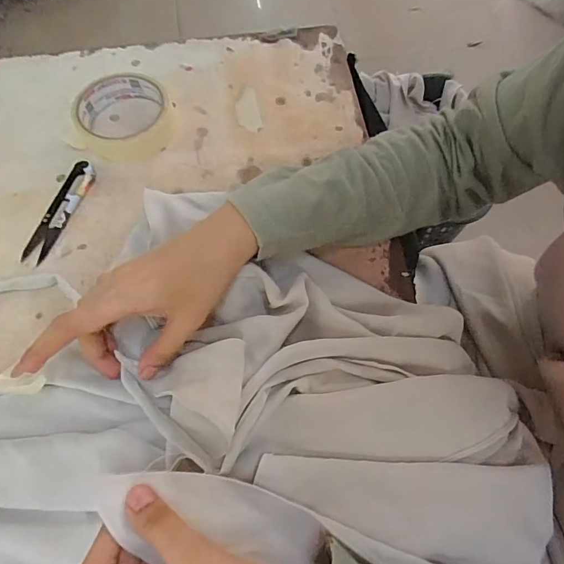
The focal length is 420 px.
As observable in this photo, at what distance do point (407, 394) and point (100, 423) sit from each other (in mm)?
214

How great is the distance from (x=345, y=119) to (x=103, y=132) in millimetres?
239

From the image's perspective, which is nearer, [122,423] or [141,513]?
[141,513]

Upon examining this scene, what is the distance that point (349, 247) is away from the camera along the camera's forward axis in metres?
0.37

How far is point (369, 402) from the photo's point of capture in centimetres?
28.4

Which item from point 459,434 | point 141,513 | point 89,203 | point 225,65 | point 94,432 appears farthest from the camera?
point 225,65

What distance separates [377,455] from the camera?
10.79 inches

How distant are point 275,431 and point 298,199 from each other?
0.17 metres

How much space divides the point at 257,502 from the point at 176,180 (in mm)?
291

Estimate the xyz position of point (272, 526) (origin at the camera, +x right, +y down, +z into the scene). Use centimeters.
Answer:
(-0.5, 15.0, 25.6)

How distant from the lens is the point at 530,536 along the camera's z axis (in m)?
0.27

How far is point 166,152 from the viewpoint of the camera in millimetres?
428

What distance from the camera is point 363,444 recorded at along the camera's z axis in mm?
278

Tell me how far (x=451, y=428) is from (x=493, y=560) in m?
0.09

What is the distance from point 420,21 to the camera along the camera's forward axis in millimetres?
1606

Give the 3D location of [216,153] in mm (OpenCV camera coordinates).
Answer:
(-61, -123, 421)

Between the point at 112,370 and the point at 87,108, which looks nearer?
the point at 112,370

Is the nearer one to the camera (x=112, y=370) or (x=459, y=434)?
(x=459, y=434)

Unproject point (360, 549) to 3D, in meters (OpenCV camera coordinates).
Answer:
(0.047, 0.159, 0.244)

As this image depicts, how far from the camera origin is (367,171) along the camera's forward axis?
33.4 cm

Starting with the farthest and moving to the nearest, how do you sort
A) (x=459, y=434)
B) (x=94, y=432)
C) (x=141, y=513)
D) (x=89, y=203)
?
(x=89, y=203) > (x=94, y=432) > (x=459, y=434) > (x=141, y=513)

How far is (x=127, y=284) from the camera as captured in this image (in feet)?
0.94
